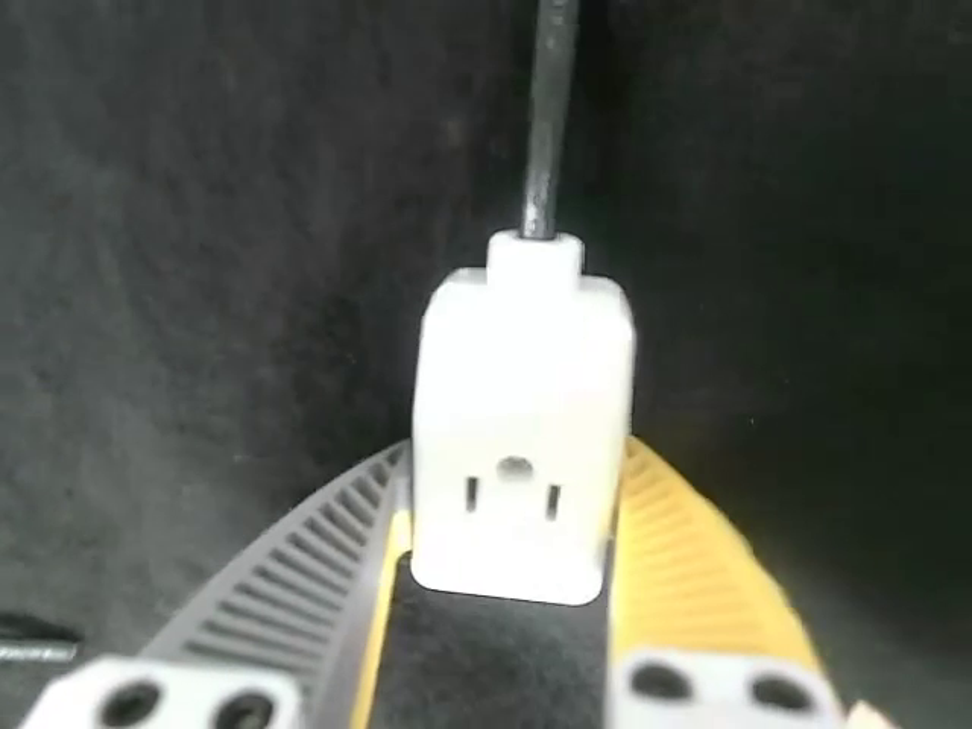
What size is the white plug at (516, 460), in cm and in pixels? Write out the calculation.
Actual size ≈ 5.9 cm
Endpoints: (503, 596), (539, 242)
Size in the image = √((539 - 503)² + (596 - 242)²) = 356 px
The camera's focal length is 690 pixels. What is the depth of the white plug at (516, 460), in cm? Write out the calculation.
Depth = focal length × actual size / size in the image = 690 × 5.9 / 356 = 11.4 cm
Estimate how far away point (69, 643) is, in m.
0.17
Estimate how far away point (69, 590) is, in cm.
16.2
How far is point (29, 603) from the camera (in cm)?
16.7
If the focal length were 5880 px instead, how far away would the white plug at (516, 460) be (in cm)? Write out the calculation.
Depth = focal length × actual size / size in the image = 5880 × 5.9 / 356 = 97.4 cm
